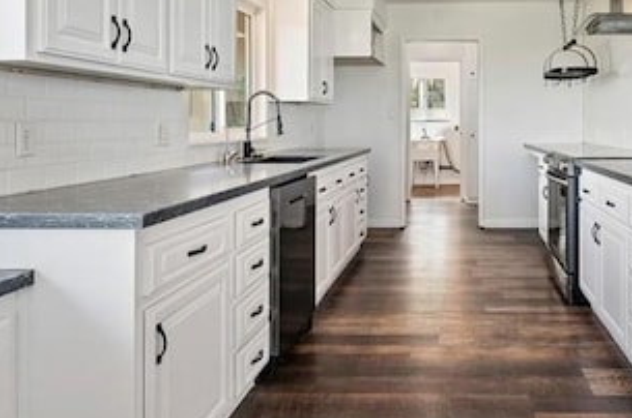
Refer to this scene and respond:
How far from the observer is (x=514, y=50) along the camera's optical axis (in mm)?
6109

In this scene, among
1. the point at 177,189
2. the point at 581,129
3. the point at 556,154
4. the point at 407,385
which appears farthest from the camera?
the point at 581,129

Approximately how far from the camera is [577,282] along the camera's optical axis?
3563mm

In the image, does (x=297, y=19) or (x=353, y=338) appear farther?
(x=297, y=19)

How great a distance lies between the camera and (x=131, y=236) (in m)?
1.70

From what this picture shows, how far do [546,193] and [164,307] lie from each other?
3.34m

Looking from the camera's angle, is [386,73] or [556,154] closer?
[556,154]

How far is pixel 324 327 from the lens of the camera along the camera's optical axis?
3.51 metres

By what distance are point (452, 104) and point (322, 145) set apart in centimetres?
586

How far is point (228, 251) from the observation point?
2.33m

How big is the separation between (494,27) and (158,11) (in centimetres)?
463

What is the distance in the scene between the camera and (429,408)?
2494mm

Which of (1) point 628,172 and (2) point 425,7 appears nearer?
(1) point 628,172

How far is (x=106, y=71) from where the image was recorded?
2131 millimetres

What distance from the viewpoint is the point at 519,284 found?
13.6 ft

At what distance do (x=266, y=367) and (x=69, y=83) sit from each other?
1.43m

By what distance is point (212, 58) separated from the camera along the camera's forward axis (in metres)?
2.87

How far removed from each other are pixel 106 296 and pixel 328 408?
1175mm

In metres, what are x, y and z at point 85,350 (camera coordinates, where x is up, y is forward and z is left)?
(-0.34, 1.75, 0.56)

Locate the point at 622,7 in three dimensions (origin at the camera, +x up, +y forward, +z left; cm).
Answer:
(129, 356, -198)

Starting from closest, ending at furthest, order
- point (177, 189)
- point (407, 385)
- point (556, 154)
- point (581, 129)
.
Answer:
point (177, 189), point (407, 385), point (556, 154), point (581, 129)

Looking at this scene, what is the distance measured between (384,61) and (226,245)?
4.39m

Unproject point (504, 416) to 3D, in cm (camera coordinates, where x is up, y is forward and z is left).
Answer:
(-79, 238, -73)
